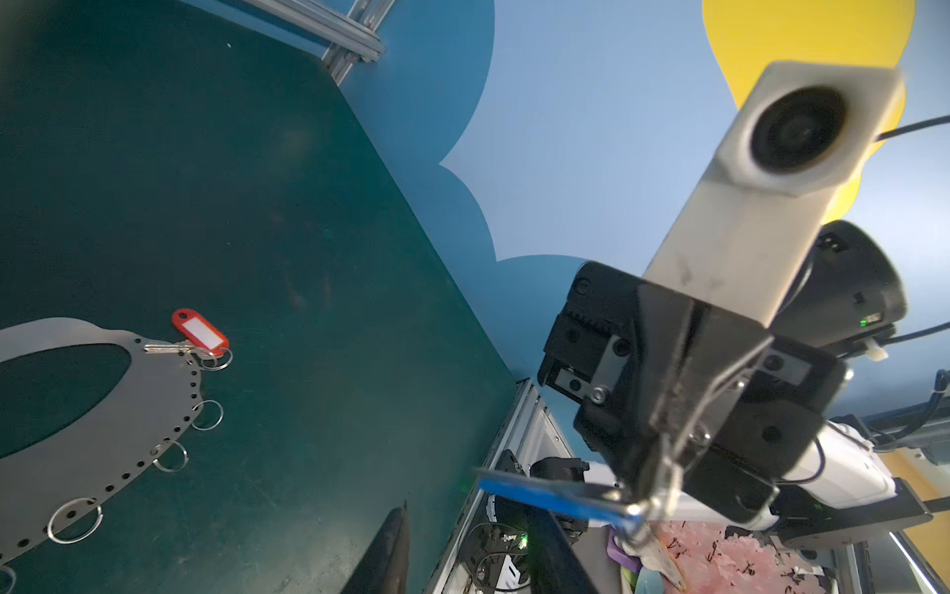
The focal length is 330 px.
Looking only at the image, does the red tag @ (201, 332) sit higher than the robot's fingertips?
yes
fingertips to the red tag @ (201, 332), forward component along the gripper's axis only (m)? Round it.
approximately 0.20 meters
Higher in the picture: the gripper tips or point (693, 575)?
the gripper tips
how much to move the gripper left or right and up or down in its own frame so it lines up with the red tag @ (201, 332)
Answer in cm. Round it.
23 centimeters left; 5 centimeters down
